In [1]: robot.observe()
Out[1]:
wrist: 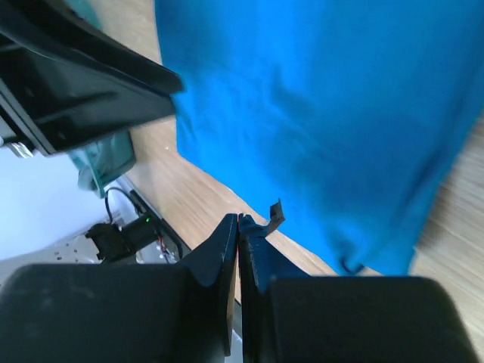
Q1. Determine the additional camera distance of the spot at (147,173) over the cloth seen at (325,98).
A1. ~380 millimeters

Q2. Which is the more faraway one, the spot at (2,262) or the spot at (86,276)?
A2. The spot at (2,262)

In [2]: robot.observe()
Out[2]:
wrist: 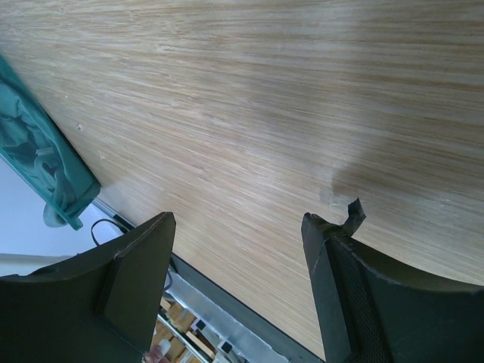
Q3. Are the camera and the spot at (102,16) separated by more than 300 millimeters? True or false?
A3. False

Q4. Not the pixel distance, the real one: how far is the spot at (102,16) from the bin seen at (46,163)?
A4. ~411 millimeters

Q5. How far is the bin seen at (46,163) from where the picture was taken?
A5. ~493 millimeters

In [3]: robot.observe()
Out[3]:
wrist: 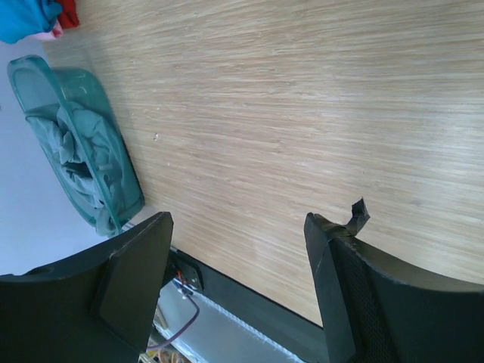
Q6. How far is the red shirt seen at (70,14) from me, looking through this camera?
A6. ~452 millimeters

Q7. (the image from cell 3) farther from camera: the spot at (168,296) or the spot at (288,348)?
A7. The spot at (168,296)

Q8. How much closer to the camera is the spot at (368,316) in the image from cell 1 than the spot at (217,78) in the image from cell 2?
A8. 114 millimeters

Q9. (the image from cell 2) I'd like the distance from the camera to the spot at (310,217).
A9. ~143 millimeters

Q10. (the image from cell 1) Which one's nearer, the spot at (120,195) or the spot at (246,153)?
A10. The spot at (246,153)

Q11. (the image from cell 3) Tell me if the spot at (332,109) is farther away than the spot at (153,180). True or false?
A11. False

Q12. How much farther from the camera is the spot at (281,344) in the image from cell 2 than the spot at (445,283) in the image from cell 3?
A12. 370 millimeters

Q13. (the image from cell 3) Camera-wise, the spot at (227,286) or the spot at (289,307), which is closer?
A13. The spot at (289,307)

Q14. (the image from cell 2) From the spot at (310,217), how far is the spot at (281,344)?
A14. ~369 millimeters

